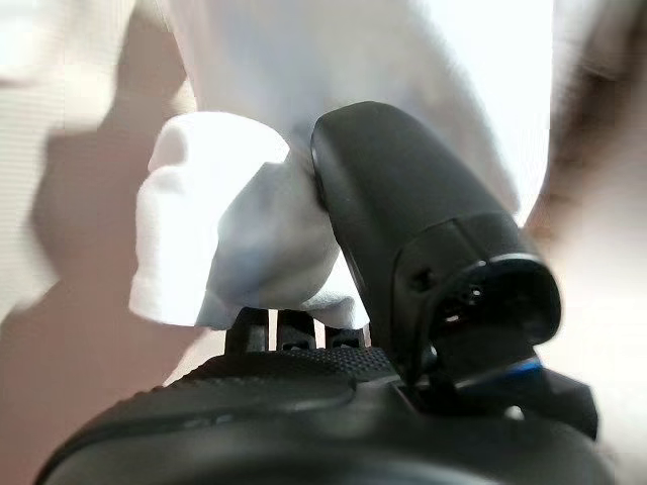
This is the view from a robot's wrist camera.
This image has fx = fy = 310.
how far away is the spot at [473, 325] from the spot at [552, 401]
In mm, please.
16 millimetres

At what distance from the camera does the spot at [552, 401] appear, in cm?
5.0 centimetres

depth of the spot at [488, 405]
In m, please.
0.051 metres

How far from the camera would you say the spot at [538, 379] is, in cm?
5.1 centimetres

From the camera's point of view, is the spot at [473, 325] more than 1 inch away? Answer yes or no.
yes

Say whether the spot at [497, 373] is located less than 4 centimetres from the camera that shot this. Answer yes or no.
no

